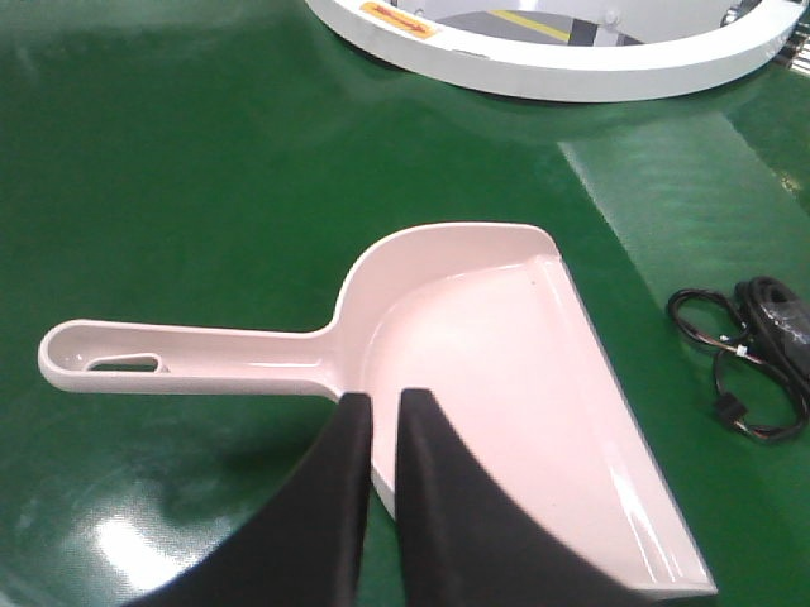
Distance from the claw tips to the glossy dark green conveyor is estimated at 41.7 cm.
